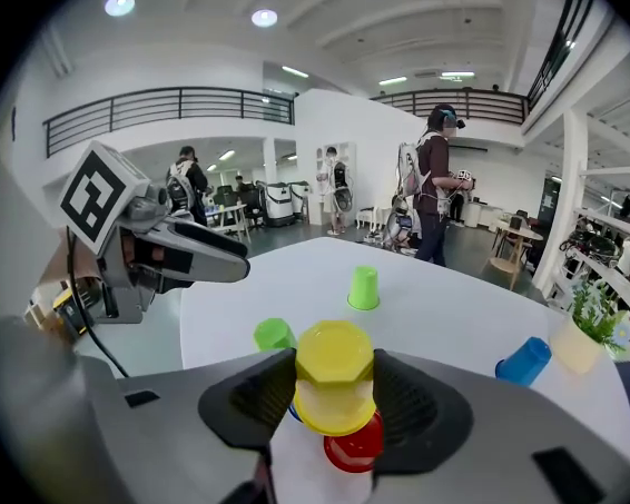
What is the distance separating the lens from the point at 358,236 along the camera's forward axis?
11.012 feet

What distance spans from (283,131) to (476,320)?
5.807 m

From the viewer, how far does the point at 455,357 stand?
0.192 metres

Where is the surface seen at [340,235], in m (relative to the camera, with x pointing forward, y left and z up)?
(3.501, -0.519, 0.353)

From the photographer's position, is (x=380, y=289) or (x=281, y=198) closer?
(x=380, y=289)

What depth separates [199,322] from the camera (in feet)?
1.101

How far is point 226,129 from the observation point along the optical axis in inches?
139.98

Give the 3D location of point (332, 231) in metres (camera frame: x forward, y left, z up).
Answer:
(3.741, -0.379, 0.449)

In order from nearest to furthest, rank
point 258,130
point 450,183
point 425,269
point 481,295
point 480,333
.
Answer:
point 480,333, point 481,295, point 425,269, point 450,183, point 258,130

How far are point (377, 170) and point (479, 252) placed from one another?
2640 millimetres

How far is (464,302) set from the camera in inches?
12.16

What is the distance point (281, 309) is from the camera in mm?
360

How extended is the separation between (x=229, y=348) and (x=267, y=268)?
0.312 m

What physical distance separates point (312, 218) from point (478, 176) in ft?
16.324

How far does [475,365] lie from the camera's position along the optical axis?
166 millimetres

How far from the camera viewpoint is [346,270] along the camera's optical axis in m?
0.504

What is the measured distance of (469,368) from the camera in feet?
0.543

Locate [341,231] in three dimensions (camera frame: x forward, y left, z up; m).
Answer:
(3.691, -0.572, 0.447)

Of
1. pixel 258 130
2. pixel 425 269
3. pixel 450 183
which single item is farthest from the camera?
pixel 258 130

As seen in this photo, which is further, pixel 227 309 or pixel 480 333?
pixel 227 309

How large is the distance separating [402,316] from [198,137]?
4.991 m

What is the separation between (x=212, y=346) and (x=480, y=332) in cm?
53.1

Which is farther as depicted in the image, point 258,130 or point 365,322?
point 258,130
